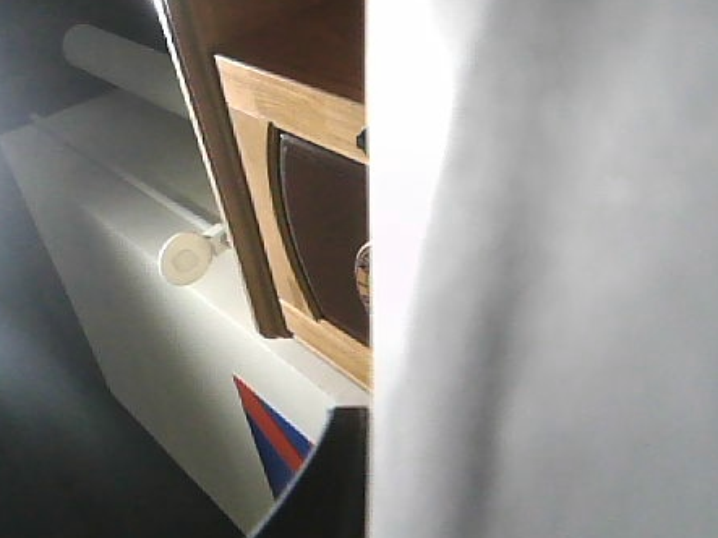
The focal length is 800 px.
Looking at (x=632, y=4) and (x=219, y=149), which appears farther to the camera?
(x=219, y=149)

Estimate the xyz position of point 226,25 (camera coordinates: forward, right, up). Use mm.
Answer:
(838, -138, 254)

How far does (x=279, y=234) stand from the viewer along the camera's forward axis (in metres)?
0.93

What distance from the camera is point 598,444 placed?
2.44 inches

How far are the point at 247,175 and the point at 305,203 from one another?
0.354 feet

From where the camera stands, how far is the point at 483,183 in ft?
0.20

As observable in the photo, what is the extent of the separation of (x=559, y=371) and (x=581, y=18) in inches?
1.04

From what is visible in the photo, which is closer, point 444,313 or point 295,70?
point 444,313

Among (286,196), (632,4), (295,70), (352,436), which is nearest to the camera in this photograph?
(632,4)

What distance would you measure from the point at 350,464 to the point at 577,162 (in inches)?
1.81

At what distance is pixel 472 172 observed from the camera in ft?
0.21

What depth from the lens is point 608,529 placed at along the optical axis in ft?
0.21

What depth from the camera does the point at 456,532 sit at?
0.231 ft

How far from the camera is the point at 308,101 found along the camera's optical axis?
75.3cm

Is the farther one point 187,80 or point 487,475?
point 187,80

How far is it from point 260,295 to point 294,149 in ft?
0.89

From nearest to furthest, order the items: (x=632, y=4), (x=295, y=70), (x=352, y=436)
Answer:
(x=632, y=4)
(x=352, y=436)
(x=295, y=70)

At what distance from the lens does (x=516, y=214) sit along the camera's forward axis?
0.201 ft

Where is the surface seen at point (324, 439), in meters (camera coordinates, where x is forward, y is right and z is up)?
(0.094, -0.004, -0.020)

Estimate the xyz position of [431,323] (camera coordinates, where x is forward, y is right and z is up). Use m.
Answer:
(0.068, 0.006, -0.005)

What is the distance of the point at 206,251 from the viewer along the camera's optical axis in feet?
4.06
